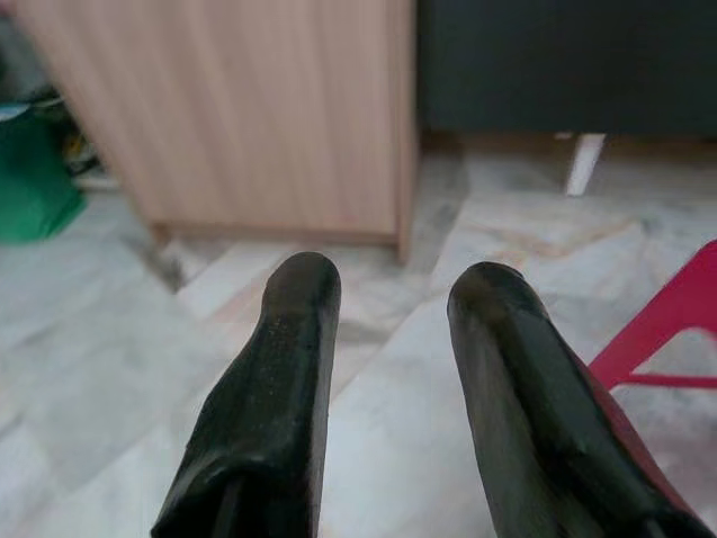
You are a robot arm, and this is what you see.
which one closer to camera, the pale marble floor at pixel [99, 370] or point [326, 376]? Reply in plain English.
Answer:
Point [326, 376], it seems.
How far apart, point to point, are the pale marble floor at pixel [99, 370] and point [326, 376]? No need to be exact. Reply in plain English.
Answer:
Somewhere around 901 mm.
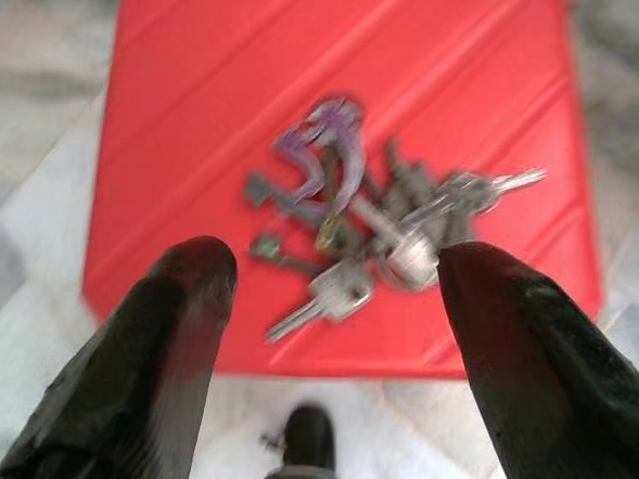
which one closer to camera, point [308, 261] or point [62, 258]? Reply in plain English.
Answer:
Point [308, 261], it seems.
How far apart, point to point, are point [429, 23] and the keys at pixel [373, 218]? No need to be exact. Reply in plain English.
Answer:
Somewhere around 118 mm.
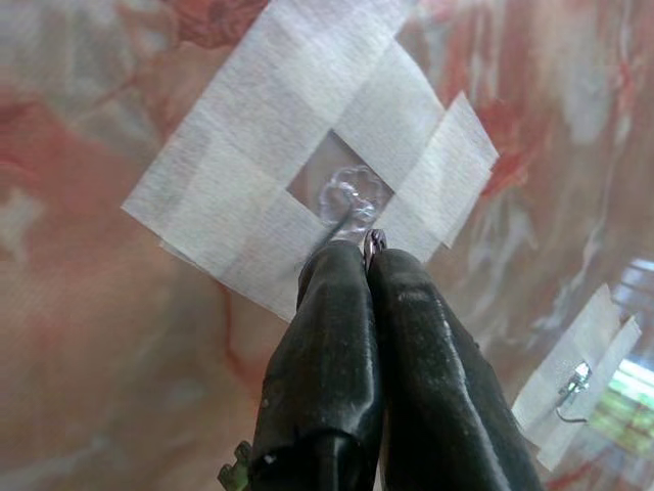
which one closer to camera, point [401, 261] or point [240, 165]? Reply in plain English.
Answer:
Point [401, 261], it seems.
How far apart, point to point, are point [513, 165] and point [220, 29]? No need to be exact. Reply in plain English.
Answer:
Somewhere around 125 mm.
